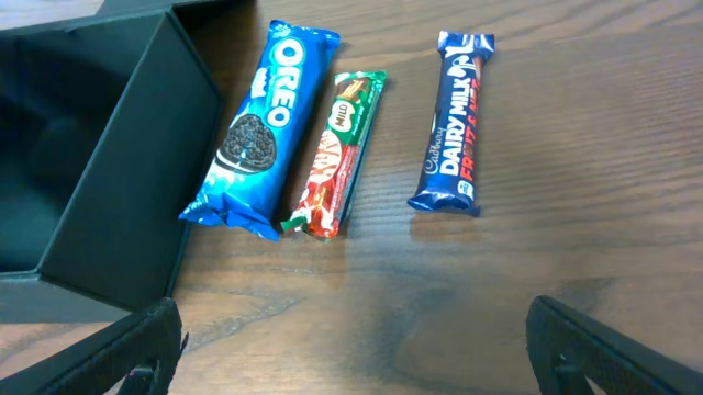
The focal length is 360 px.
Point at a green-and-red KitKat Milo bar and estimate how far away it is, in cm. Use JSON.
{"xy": [321, 213], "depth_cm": 19.5}
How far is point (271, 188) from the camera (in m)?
0.207
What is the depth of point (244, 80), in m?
0.303
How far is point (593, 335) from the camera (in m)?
0.072
